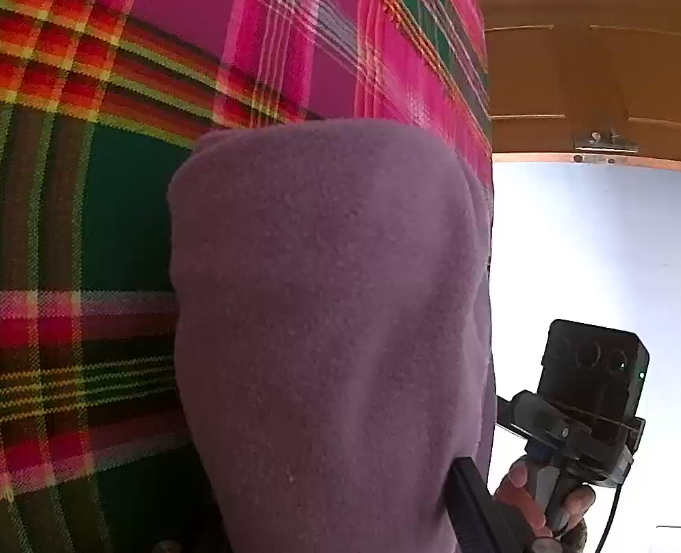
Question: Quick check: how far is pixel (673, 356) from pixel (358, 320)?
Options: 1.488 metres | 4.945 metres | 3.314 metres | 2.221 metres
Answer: 1.488 metres

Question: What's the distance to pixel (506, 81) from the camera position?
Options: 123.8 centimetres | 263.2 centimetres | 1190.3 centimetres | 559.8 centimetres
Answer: 123.8 centimetres

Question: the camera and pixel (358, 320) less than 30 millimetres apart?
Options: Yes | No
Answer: No

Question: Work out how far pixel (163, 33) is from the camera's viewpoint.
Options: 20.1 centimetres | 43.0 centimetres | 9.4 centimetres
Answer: 9.4 centimetres

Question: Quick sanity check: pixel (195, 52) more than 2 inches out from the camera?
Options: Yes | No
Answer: Yes

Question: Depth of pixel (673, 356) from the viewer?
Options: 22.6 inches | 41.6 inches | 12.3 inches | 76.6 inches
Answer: 41.6 inches

